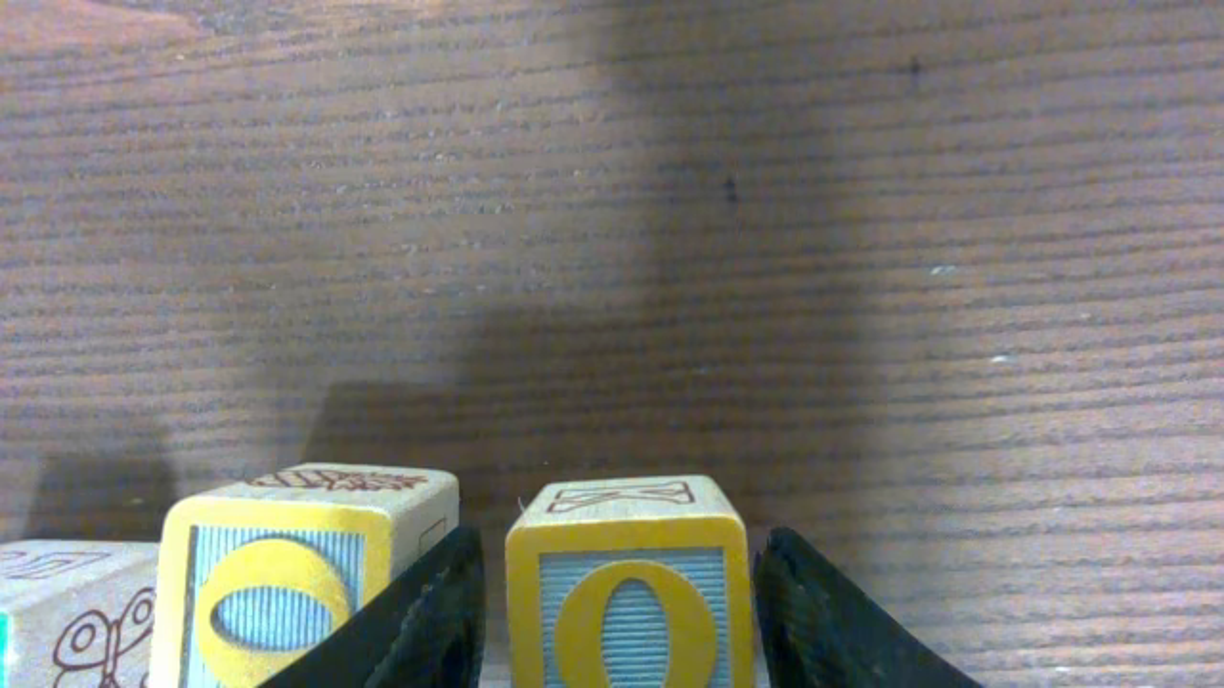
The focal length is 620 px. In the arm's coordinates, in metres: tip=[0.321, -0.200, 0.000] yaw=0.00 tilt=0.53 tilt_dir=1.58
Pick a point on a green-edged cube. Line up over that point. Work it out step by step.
Green-edged cube: at (67, 612)
Where the gripper would land: (610, 564)
Offset right in the image: about -0.075 m
Offset up in the image: about -0.004 m
Image right, in the arm's axes = (cos(yaw), sin(yaw)) = (cos(0.00), sin(0.00)) = (1.000, 0.000)
Image up, in the arm's axes = (-sin(yaw), cos(yaw)) = (0.000, 1.000)
Move = offset right * image right + offset up * image up = -0.075 * (1.000, 0.000) + (-0.004) * (0.000, 1.000) = (-0.075, -0.004) m
Target = tip + move = (0.321, -0.200) + (-0.075, -0.004) = (0.246, -0.204) m
Length of the move = sqrt((-0.075)^2 + (-0.004)^2) = 0.075 m
Lined up before moving (within 0.02 m)? 0.075 >= 0.02, so no
